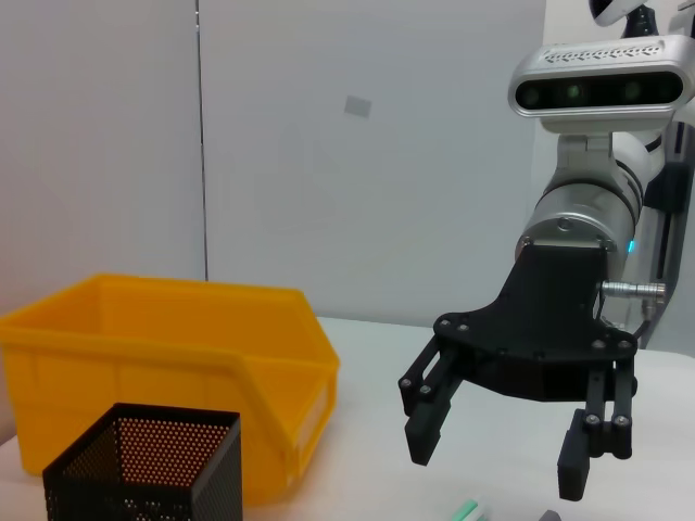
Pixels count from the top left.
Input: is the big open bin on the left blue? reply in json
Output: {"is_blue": false, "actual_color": "yellow-orange"}
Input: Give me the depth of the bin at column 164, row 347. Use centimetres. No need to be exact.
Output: Somewhere near 41 centimeters.
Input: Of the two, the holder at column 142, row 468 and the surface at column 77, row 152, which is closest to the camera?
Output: The holder at column 142, row 468, by the look of it.
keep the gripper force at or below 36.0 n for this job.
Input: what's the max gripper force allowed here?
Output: the gripper force limit is 36.0 n.
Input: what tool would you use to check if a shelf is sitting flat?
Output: a spirit level
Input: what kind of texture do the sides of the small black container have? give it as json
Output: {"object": "small black container", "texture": "mesh with lots of tiny holes"}
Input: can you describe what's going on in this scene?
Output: a robot arm with a black two-fingered gripper and a camera mounted on it hangs over a white table. a yellow-orange bin and a black mesh container sit on the left, and a couple of small items peek in at the bottom edge. pale wall panels fill the background.
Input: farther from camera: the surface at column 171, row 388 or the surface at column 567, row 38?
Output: The surface at column 567, row 38 is further away.
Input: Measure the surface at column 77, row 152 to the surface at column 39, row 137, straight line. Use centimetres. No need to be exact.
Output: Best guess: 5 centimeters.
